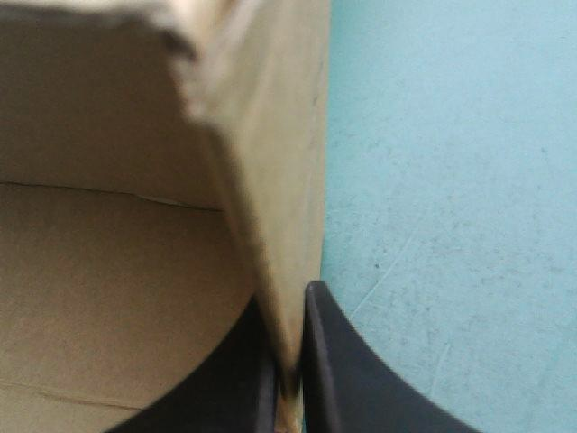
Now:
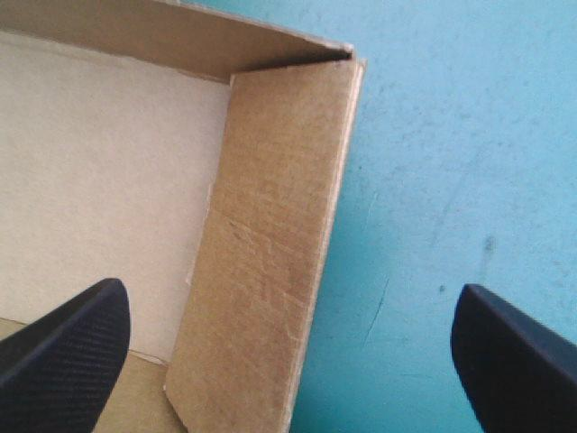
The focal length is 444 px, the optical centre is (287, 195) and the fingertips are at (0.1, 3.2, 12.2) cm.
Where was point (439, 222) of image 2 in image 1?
[534, 400]
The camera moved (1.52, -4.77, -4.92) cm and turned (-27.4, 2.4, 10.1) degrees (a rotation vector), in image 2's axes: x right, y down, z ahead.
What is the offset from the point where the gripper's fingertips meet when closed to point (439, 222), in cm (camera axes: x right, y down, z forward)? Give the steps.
Match in image 1: (534, 400)
Lens distortion: small
With the camera's turn undone = (534, 400) rotated by (27.4, -2.4, -10.1) degrees = (505, 134)
Shift in y = 134 − 222 = -88 px
Pixels from centre = 134 − 195 = -61 px
Depth = (focal length × move down − pixels from centre × move ahead) / shift = (444 × (-4.77) − (-61) × (-4.92)) / (-88) = (-2117.88 − 300.12) / (-88) = -2418 / (-88) = 27.5 cm
Right of the camera = (x − centre x) × depth / focal length = (439 − 287) × 27.5 / 444 = 9.4 cm
Down from the camera = (y − centre y) × depth / focal length = (222 − 195) × 27.5 / 444 = 1.7 cm
Offset = (right, down, depth) − fingertips = (9.4, 1.7, 27.5) − (0.1, 3.2, 12.2) = (9.3, -1.5, 15.3) cm
Between the fingers? no
